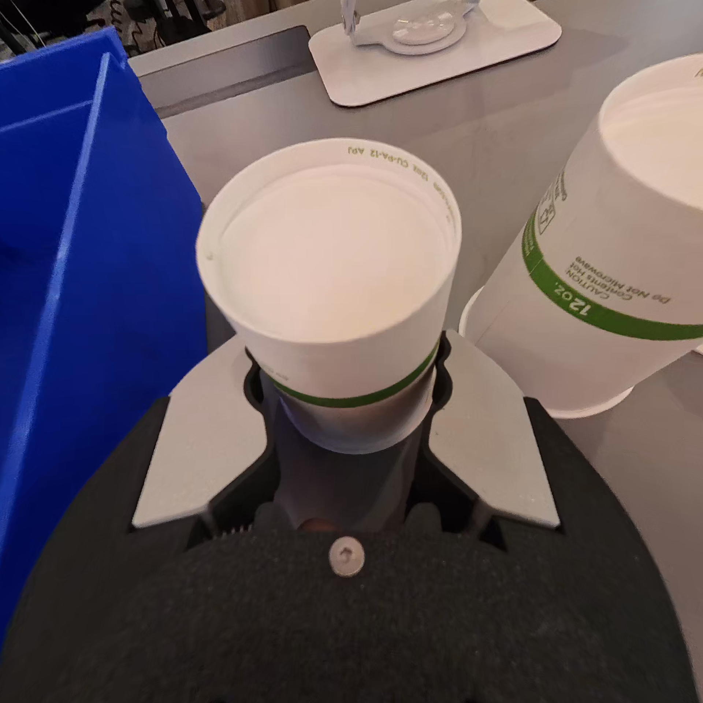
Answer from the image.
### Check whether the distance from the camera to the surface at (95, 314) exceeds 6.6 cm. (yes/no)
Yes

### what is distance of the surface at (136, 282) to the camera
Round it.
About 13 cm

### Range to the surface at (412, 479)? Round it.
About 15 cm

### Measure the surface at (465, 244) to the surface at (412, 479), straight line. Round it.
About 15 cm

